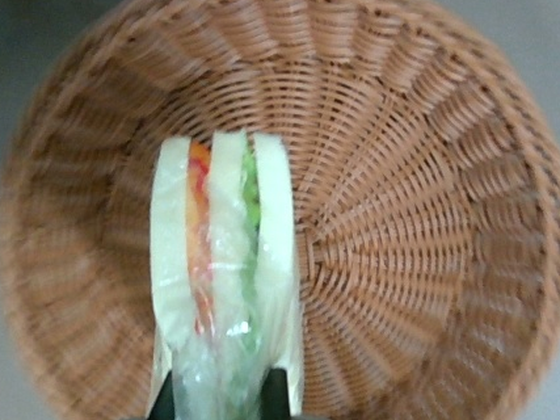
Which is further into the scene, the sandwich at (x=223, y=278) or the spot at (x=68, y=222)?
The spot at (x=68, y=222).
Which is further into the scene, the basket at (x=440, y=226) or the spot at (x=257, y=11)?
The basket at (x=440, y=226).
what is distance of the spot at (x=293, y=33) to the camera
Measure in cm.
26.0 centimeters.
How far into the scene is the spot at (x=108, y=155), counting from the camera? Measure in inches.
11.2 inches.
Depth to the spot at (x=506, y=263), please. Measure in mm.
271 millimeters.
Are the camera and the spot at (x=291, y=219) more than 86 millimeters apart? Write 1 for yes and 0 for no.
1
